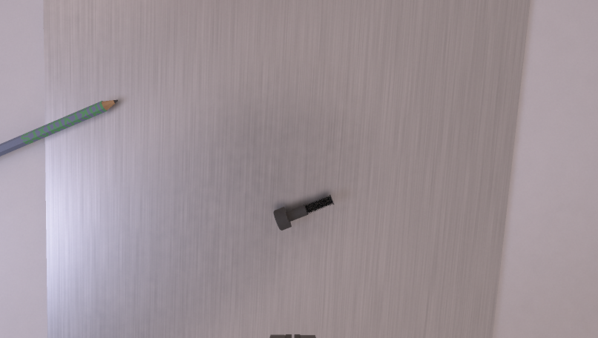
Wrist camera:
### Estimate how far from the lens point 106,56 is. Use mm. Digits only.
291

### Can you tell how far the bolt at 298,212 is from the camera in mm? Digits only.
293

### What distance is the pencil at 49,129 from the camera at in mm? Digits only.
289

### Measure how far point 318,207 and the pencil at 49,129 are from each other. Use mm. Digits only.
192

